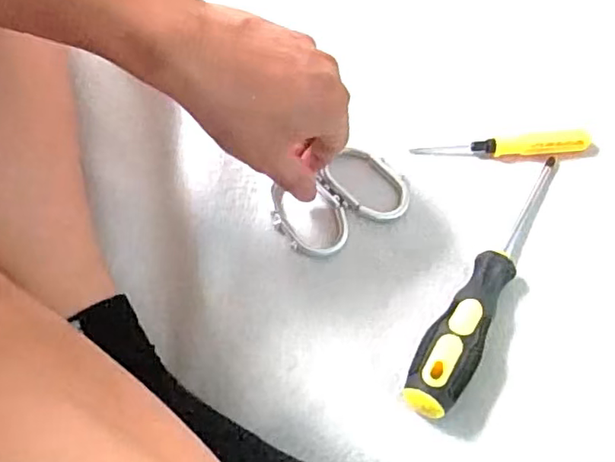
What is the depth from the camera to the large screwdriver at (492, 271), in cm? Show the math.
Opposite edges: (550, 156), (421, 416)
Physical size across the line of sight ~ 17.5 cm
Apparent size = sqrt((550 - 421)**2 + (416 - 156)**2) = 290 px
Focal length ~ 600 px
Distance from the camera = focal length * physical size / apparent size = 600 * 17.5 / 290 = 36.2 cm
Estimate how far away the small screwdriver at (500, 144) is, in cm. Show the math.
Opposite edges: (410, 152), (592, 140)
Physical size across the line of sight ~ 12.7 cm
Apparent size = sqrt((592 - 410)**2 + (152 - 140)**2) = 182 px
Distance from the camera = focal length * physical size / apparent size = 600 * 12.7 / 182 = 41.9 cm
